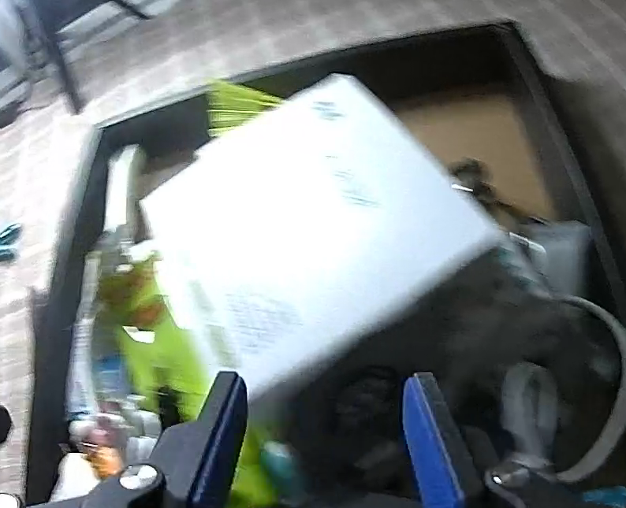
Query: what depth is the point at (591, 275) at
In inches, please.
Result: 7.4
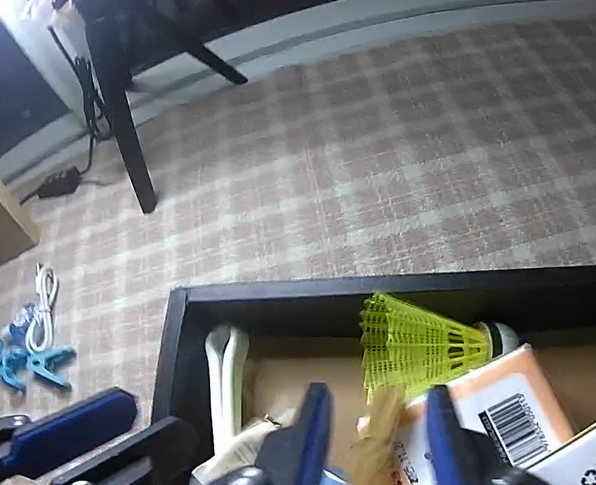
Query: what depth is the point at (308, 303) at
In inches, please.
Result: 8.5
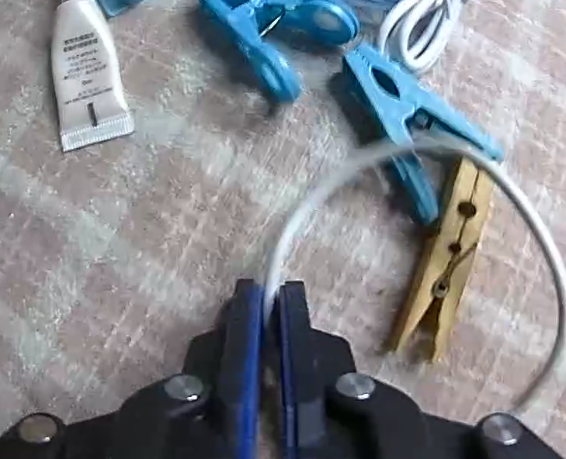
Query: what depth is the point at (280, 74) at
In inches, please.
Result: 5.3
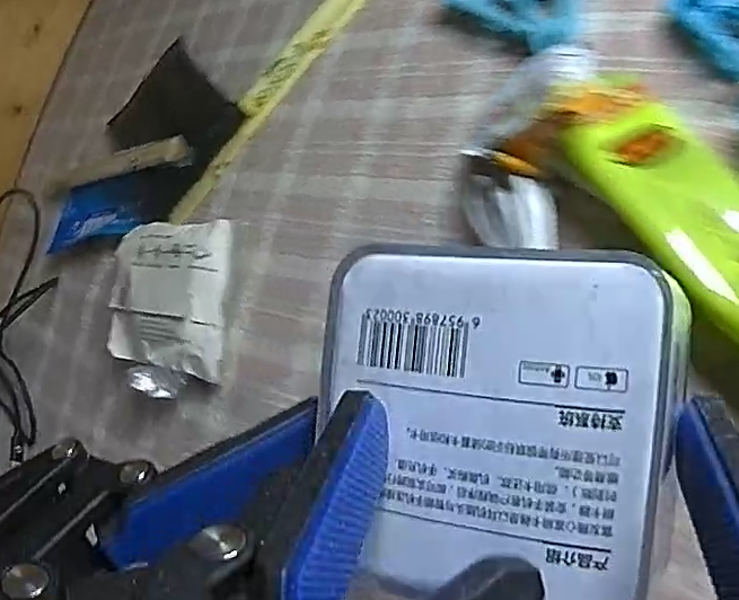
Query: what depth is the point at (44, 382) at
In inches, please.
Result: 17.6
